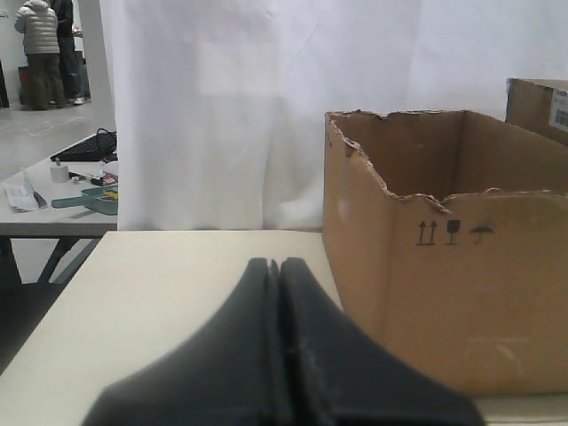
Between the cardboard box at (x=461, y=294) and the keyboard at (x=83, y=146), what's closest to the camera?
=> The cardboard box.
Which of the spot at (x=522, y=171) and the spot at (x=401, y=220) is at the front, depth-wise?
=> The spot at (x=401, y=220).
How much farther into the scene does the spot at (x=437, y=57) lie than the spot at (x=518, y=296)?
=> About 29.0 cm.
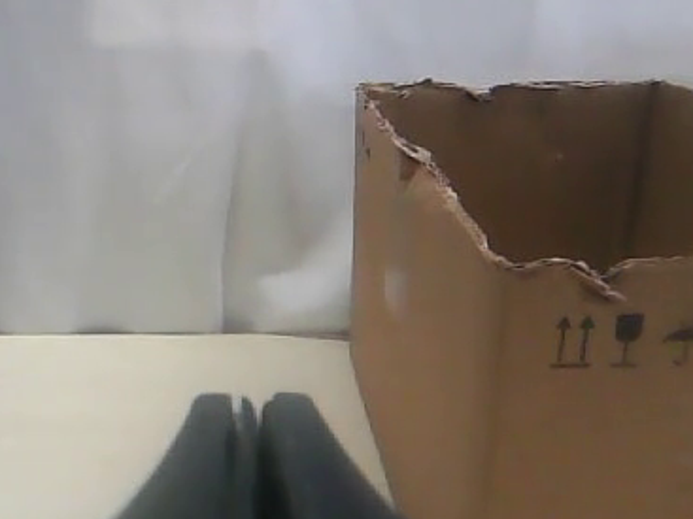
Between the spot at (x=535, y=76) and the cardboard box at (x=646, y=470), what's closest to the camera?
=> The cardboard box at (x=646, y=470).
